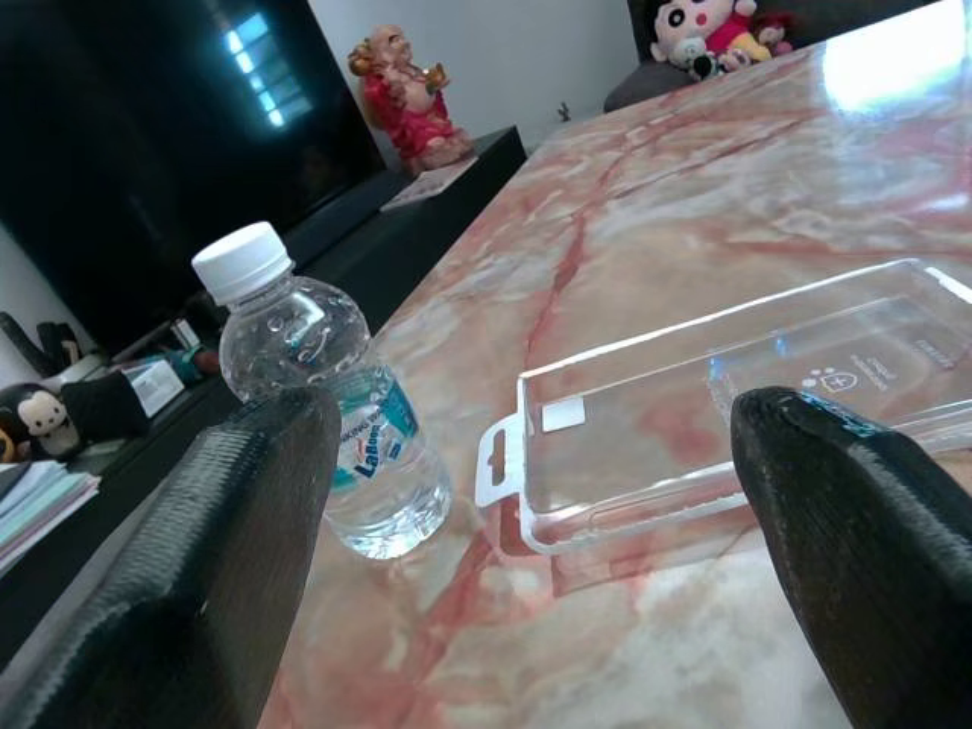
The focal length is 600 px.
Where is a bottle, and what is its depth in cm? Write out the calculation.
Position in the image: (295, 333)
Opposite edges: (221, 239), (422, 540)
Size in pixels = sqrt((422 - 221)**2 + (540 - 239)**2) = 362 px
Physical size ~ 13.1 cm
Depth = focal length * physical size / size in pixels = 600 * 13.1 / 362 = 21.7 cm
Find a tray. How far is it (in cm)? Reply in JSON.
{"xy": [612, 447], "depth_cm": 23.5}
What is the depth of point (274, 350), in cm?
19.6
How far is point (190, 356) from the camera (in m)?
0.904
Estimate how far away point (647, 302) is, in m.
0.320
